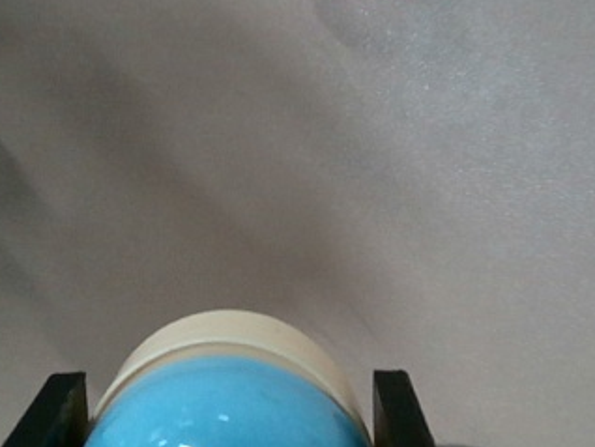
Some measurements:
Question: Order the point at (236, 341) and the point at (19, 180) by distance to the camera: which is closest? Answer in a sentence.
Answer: Between the point at (236, 341) and the point at (19, 180), the one closer to the camera is the point at (236, 341).

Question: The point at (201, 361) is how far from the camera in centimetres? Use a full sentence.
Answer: The distance between the camera and the point at (201, 361) comes out to 13.9 cm.

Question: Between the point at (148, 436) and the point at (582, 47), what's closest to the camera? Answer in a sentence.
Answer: In the depth comparison of the point at (148, 436) and the point at (582, 47), the closer one is the point at (148, 436).

